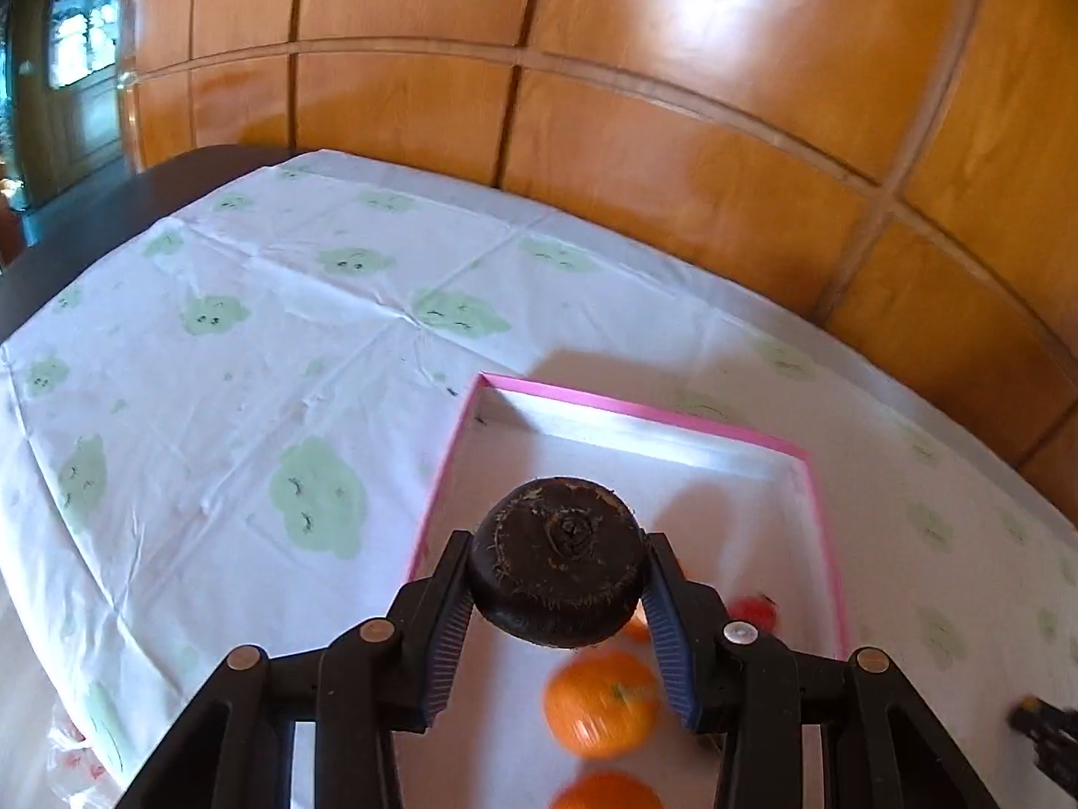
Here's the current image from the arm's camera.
What gripper opening do I need for the dark brown round fruit seen at <558, 558>?
A: 100 mm
B: 40 mm
C: 63 mm
D: 26 mm
B
What's the straight distance from the pink-rimmed white box seen at <635, 411> over to the dark brown round fruit seen at <558, 558>?
A: 77 mm
B: 140 mm
B
